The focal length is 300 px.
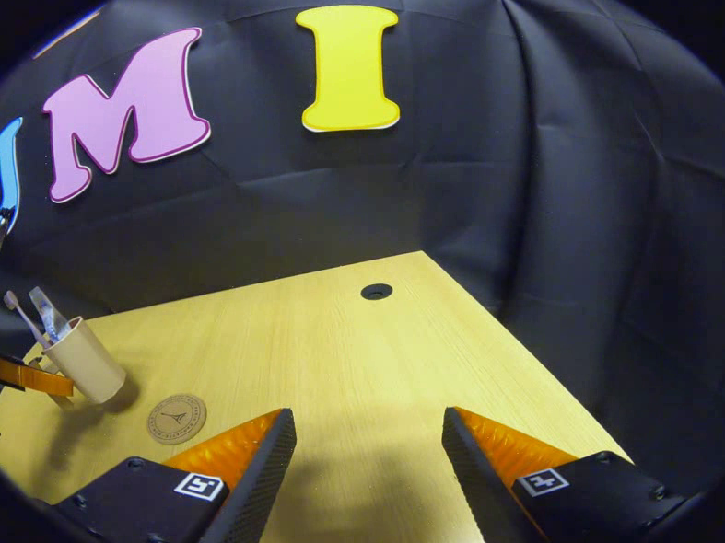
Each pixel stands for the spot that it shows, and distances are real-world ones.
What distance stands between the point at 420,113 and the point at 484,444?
52.5 centimetres

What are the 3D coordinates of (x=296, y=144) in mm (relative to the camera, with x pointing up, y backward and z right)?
(238, -440, -107)

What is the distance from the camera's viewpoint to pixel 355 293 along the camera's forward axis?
19.10 inches

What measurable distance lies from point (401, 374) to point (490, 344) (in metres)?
0.11

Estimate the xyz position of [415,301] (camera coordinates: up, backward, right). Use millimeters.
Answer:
(-50, -435, 80)

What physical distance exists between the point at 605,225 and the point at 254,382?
615 millimetres

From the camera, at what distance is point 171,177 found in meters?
0.41

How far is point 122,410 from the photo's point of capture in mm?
264

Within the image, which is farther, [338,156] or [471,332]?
[338,156]

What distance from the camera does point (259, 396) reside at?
291mm

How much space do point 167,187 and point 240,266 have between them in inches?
9.03

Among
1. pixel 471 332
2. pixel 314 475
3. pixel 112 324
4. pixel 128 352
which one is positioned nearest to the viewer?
pixel 314 475

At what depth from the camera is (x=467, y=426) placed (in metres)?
0.11

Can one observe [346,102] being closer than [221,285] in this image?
Yes

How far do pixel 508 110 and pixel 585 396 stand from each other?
0.70 metres

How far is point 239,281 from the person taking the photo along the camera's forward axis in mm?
569

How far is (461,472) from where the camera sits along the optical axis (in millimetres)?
96

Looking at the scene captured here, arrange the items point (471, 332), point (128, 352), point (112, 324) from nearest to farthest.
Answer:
point (471, 332)
point (128, 352)
point (112, 324)

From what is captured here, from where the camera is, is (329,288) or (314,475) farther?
(329,288)

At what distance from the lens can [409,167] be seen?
1.631 ft

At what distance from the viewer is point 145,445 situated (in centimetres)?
20.9

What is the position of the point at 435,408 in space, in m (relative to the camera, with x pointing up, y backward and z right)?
(-0.146, -0.248, 0.070)

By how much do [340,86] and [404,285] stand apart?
1.293 ft
